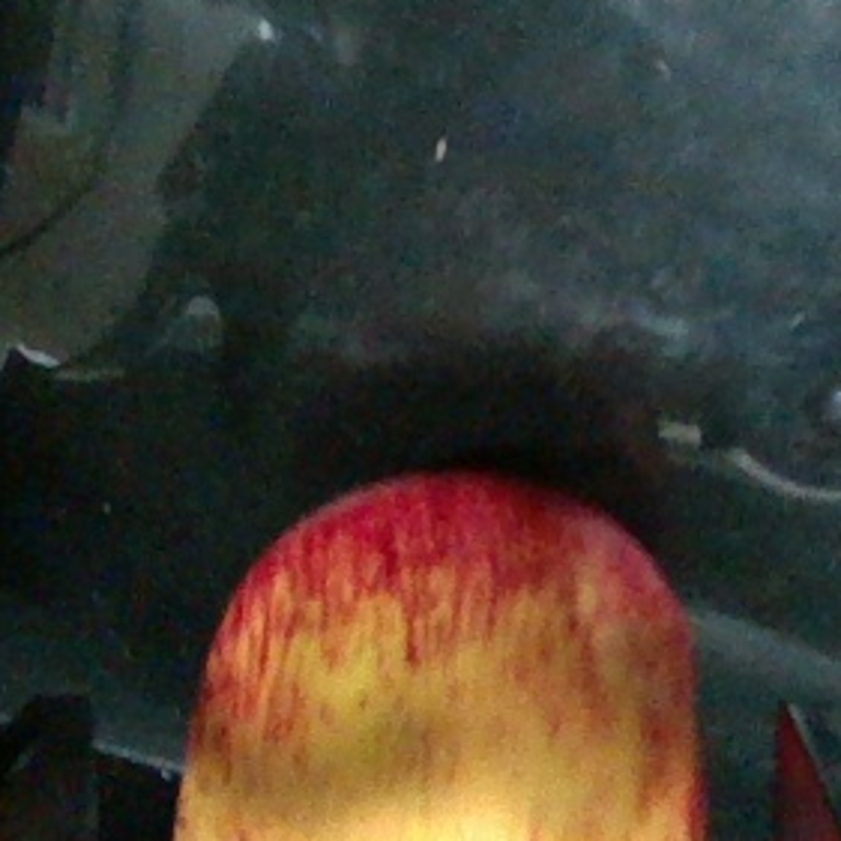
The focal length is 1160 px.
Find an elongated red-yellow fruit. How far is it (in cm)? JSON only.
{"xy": [441, 800], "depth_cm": 11.5}
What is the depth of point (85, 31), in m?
0.14
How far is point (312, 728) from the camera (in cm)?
12.2
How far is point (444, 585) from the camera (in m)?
0.14
